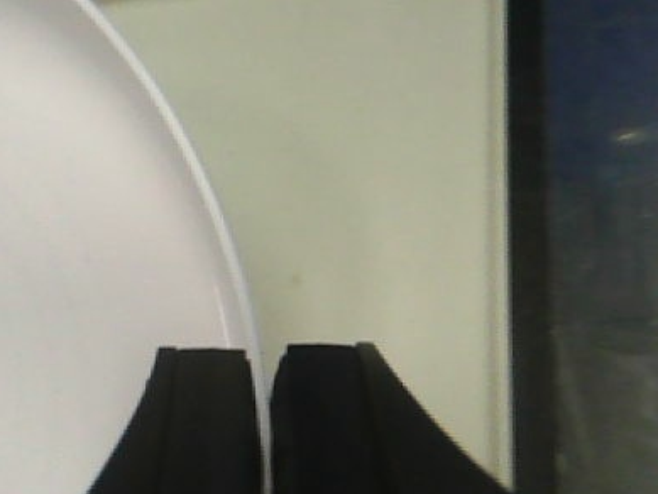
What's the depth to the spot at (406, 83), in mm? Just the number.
289
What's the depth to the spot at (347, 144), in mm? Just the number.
285
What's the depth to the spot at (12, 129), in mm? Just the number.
146
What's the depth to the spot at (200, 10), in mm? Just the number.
336
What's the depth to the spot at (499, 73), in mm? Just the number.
277
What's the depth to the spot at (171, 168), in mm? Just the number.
137
